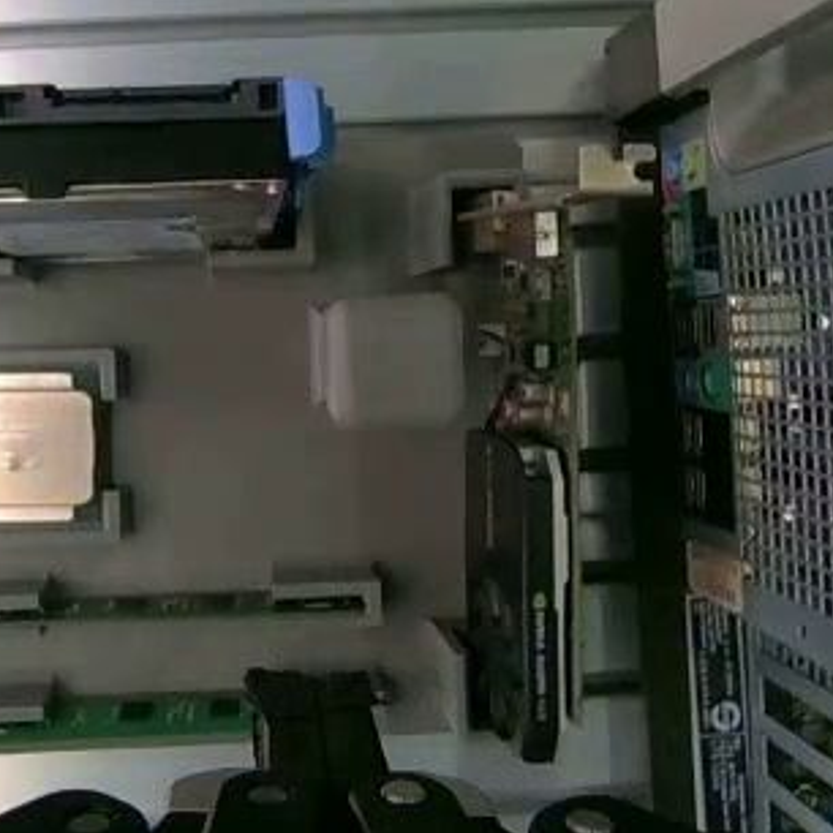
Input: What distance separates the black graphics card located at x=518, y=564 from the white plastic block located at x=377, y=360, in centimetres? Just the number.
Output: 10.2
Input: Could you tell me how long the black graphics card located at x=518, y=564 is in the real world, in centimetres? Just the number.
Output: 8.9
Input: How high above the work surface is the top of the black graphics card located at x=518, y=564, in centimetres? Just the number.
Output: 7.6
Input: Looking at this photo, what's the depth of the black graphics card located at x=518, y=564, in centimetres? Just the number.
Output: 30.1
